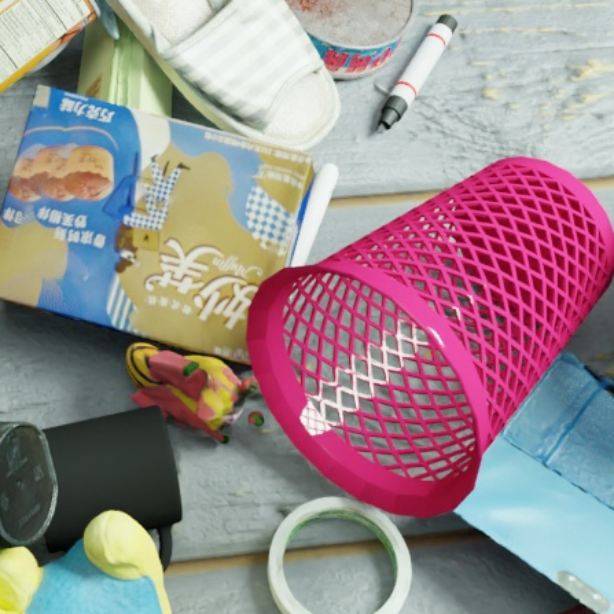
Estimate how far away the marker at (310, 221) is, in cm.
97.7
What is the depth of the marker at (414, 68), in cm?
107.7
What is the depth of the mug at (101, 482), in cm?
81.8
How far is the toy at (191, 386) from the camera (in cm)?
86.1
